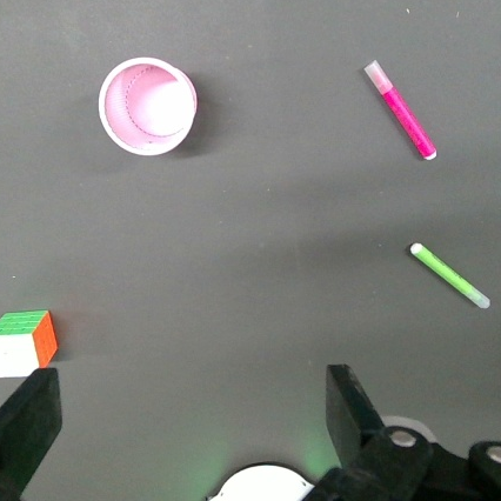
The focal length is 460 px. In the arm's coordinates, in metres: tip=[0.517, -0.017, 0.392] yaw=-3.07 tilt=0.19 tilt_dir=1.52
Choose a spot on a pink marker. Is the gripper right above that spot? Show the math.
Pink marker: at (393, 100)
Spot straight below the gripper: (222, 183)
Error right in the picture ≈ 0.193 m
Error up in the picture ≈ 0.095 m
Picture right, in the arm's axes = (cos(yaw), sin(yaw)) = (cos(-3.07), sin(-3.07)) = (-0.997, -0.072)
Picture up, in the arm's axes = (-sin(yaw), cos(yaw)) = (0.072, -0.997)
Move = error right × picture right + error up × picture up = 0.193 × (-0.997, -0.072) + 0.095 × (0.072, -0.997) = (-0.186, -0.109) m
Target = tip + move = (0.517, -0.017) + (-0.186, -0.109) = (0.331, -0.126) m
Distance to move = √((-0.186)² + (-0.109)²) = 0.216 m
Lined up (within 0.02 m)? 0.216 ≥ 0.02, so no
